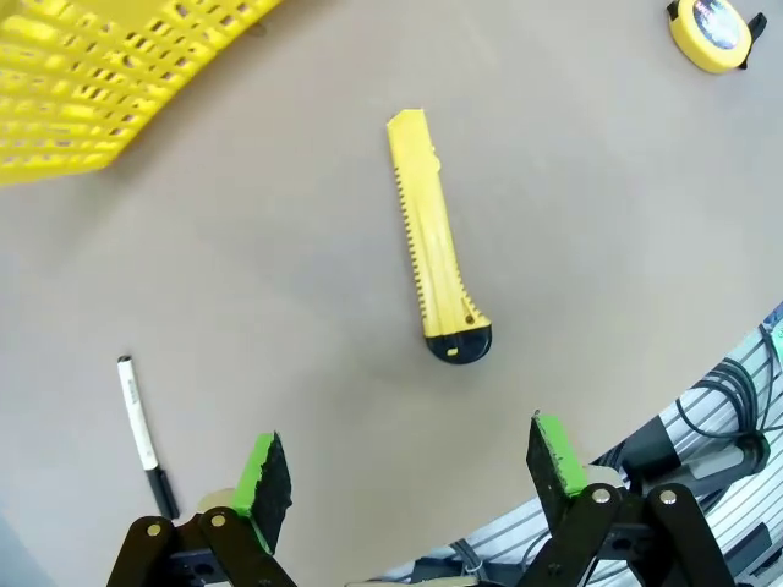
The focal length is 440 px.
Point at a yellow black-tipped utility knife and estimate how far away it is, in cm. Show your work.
Location: (433, 237)
Opposite edges: (390, 120), (467, 362)
Apparent size = √((467 − 390)² + (362 − 120)²) = 254 px
True size ≈ 14.3 cm
Depth = focal length × true size / apparent size = 440 × 14.3 / 254 = 24.8 cm
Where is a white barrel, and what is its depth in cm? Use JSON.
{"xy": [144, 429], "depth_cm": 28.5}
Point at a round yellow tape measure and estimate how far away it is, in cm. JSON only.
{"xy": [713, 31], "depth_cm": 18.6}
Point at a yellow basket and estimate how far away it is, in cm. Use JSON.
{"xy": [99, 87], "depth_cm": 16.9}
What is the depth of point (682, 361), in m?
0.244
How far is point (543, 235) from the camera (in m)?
0.241
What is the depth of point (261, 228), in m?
0.256
